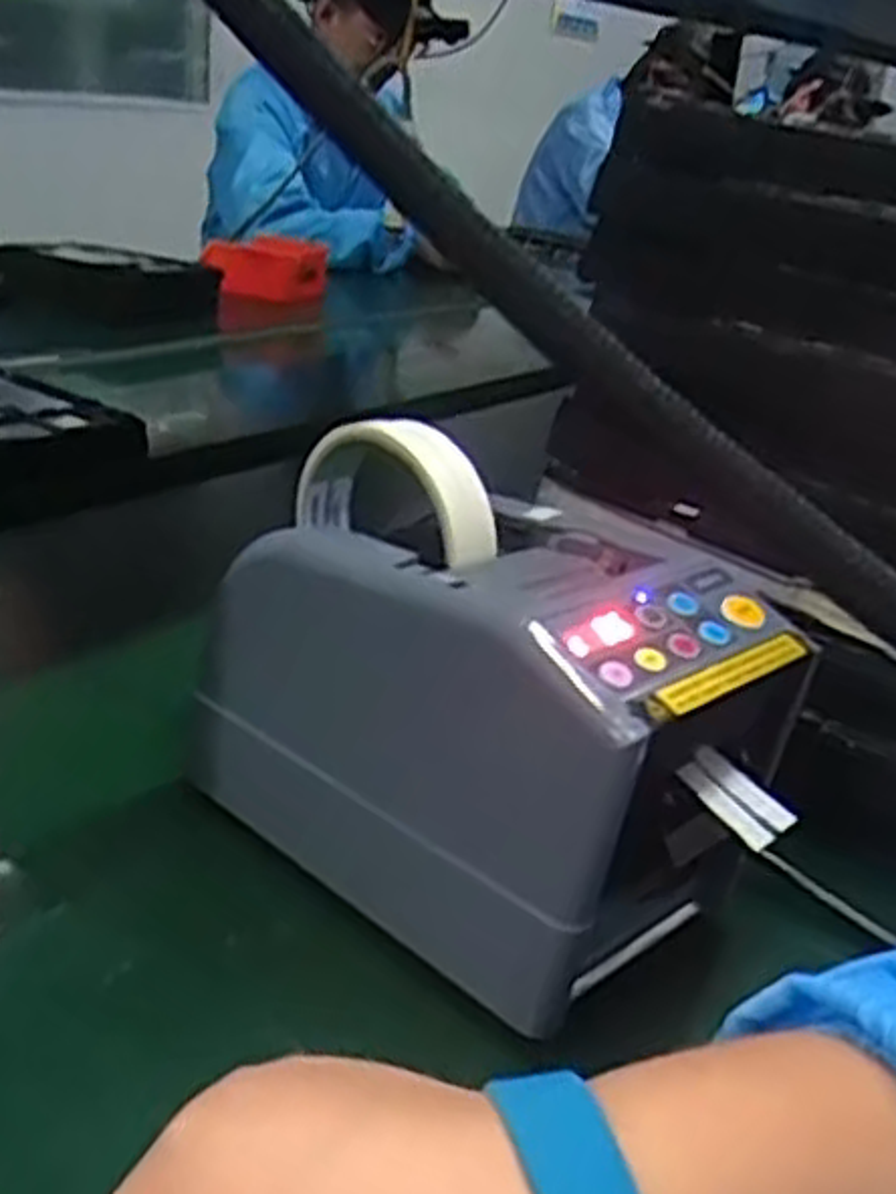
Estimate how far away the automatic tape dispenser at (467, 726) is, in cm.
41.8
